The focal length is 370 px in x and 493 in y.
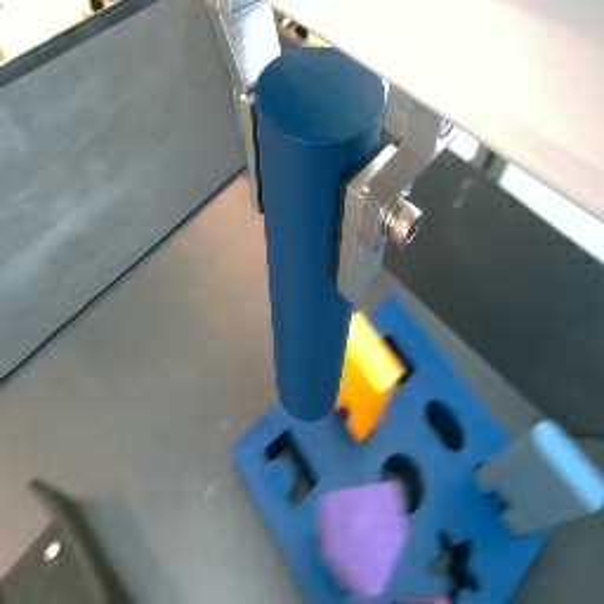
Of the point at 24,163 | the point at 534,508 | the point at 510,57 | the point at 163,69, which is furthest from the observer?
the point at 163,69

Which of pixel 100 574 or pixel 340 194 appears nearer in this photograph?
pixel 340 194

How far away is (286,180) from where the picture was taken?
0.115 m

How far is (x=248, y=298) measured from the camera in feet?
1.597

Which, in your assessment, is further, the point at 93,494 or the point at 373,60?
the point at 93,494

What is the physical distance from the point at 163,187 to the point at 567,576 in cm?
56.3

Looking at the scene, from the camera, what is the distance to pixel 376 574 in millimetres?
231

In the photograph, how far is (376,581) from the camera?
22.9 cm

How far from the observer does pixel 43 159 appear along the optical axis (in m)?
0.442

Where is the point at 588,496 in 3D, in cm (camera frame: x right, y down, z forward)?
(20.4, 10.1, 25.3)

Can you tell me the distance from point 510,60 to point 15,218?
1.708 feet

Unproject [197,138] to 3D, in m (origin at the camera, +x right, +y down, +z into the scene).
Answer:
(-0.144, -0.180, 0.538)

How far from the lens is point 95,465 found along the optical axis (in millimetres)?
395

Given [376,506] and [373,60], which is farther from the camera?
[376,506]

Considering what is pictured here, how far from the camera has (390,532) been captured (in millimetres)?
241

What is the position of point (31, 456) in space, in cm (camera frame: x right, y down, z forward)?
(-28.7, 12.7, 39.7)

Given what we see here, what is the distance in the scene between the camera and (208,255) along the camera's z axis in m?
0.512

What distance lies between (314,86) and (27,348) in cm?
46.9

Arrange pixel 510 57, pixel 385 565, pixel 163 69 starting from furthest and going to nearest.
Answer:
1. pixel 163 69
2. pixel 385 565
3. pixel 510 57

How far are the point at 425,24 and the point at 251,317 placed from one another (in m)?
0.419

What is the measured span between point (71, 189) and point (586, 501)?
56.4 cm

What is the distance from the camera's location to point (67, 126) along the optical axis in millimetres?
454

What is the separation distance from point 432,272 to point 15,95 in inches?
20.66
